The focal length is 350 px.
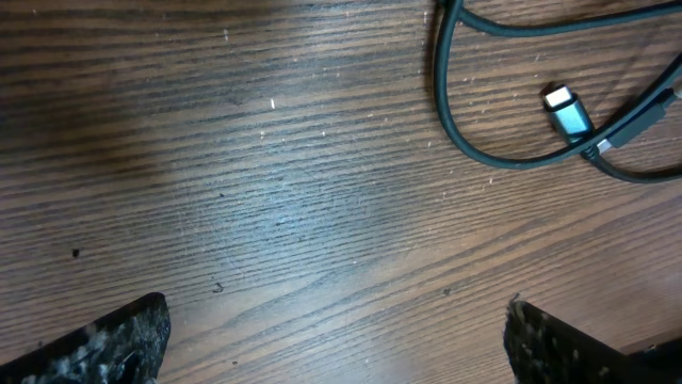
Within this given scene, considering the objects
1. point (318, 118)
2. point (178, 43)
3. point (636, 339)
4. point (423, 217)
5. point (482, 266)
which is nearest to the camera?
point (178, 43)

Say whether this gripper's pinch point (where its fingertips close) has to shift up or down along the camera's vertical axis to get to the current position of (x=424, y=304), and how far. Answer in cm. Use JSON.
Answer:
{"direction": "down", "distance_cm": 2.6}

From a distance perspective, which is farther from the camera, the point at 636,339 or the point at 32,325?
the point at 636,339

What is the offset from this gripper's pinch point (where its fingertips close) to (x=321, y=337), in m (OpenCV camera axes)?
(-0.010, 0.041, 0.084)

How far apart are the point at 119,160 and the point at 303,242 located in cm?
7.0

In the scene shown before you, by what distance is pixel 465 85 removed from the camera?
0.121 m

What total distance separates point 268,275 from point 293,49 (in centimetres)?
9.0

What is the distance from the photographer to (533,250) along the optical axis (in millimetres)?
186

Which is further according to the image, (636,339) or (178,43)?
(636,339)

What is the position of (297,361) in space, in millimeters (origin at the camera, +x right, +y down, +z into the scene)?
(-24, 90, 185)

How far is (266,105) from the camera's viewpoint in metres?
0.107

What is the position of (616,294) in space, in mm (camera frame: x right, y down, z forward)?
(194, 72, 242)

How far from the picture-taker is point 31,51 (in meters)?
0.085

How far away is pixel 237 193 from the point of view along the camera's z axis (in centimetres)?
12.1

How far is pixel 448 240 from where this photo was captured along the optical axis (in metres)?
0.163

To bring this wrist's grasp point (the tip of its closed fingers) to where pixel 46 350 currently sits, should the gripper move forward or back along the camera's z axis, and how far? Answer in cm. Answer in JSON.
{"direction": "back", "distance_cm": 3.3}

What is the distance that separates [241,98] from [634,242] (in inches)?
9.51

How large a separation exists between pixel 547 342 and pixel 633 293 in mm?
241

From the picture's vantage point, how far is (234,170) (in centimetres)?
11.6

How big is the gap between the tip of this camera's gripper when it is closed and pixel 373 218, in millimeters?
55

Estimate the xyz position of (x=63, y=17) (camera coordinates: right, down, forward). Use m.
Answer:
(-0.067, -0.042, 0.083)

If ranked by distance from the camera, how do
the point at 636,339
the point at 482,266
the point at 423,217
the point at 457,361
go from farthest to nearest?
the point at 636,339 > the point at 457,361 > the point at 482,266 > the point at 423,217

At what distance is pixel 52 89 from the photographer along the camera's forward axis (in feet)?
0.295

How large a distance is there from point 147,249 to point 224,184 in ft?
0.126

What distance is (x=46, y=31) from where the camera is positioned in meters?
0.083

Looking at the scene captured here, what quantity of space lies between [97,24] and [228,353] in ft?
0.475

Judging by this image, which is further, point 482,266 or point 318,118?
point 482,266
